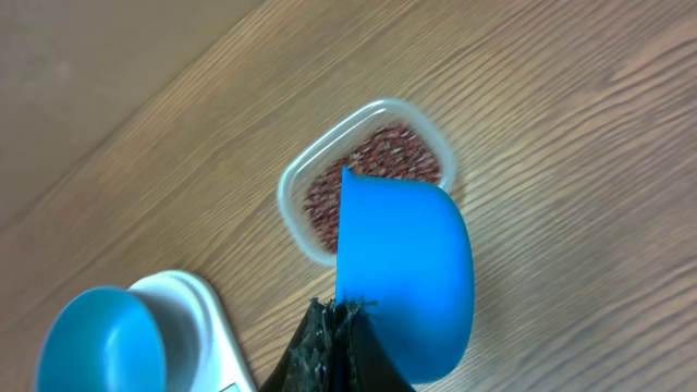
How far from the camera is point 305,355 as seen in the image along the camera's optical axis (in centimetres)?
6.4

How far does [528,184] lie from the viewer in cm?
33.8

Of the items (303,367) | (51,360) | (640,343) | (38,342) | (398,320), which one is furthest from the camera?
(38,342)

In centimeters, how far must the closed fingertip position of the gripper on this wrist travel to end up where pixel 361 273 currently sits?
1.4

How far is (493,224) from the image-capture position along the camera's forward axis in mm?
341

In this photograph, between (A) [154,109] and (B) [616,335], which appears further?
(A) [154,109]

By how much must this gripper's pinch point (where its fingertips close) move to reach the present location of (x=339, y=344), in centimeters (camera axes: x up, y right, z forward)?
(0.3, -0.1, -2.1)

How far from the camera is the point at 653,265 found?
0.295 metres

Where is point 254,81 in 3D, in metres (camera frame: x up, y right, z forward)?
(0.151, -0.122, 0.471)

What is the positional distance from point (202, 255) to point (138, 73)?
273 mm

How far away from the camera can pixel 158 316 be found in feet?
1.099

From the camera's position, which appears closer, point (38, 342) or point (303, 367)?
point (303, 367)

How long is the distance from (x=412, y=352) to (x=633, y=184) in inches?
12.74

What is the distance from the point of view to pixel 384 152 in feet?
1.144

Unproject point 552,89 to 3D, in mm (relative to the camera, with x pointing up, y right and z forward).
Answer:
(103, 205, 348)

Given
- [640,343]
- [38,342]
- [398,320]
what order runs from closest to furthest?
[398,320] → [640,343] → [38,342]

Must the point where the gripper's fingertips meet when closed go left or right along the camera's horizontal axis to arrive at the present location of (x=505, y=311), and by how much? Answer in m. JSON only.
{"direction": "right", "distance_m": 0.148}

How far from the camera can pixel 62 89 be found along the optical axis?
45.5 centimetres

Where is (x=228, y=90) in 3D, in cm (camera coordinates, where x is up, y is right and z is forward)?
(14.1, -16.1, 48.3)

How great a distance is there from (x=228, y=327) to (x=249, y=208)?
0.456ft

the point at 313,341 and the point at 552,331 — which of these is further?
the point at 552,331

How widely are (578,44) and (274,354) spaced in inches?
17.77

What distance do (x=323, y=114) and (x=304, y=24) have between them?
0.135m

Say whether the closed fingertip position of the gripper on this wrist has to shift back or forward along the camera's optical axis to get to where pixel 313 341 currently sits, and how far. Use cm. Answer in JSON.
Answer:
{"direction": "back", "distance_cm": 2.5}

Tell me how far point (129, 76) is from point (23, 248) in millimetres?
335

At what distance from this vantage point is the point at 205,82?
19.65 inches

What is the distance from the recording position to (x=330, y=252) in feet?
1.100
